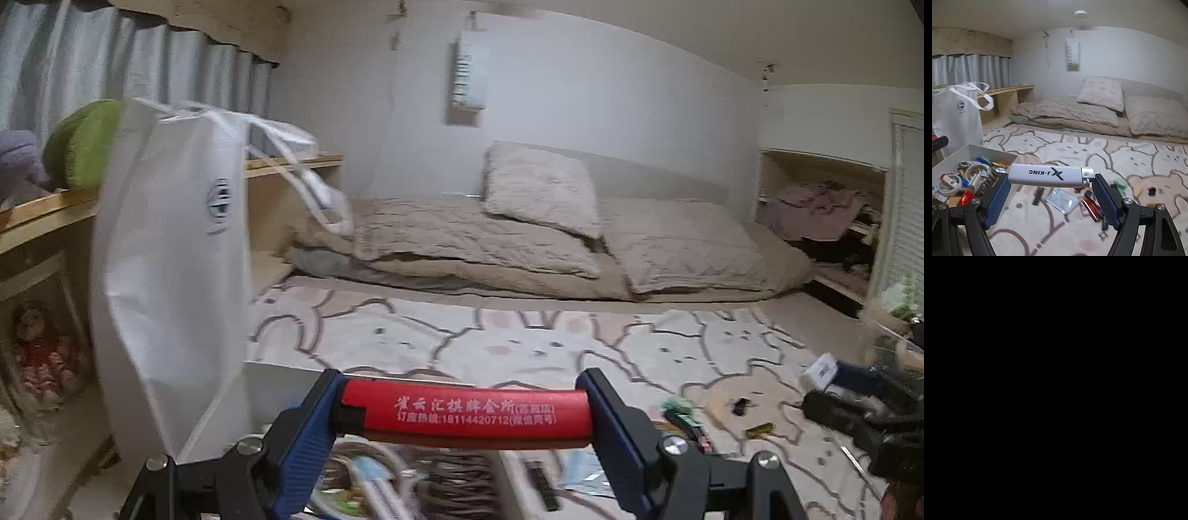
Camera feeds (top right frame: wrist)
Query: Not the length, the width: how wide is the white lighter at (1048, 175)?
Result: 0.019 m
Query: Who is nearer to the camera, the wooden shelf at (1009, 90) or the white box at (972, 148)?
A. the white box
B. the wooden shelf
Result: A
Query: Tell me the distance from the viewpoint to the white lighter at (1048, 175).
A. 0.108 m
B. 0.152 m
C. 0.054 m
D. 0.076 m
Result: A
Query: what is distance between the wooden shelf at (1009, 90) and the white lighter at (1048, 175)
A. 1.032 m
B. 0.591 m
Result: A
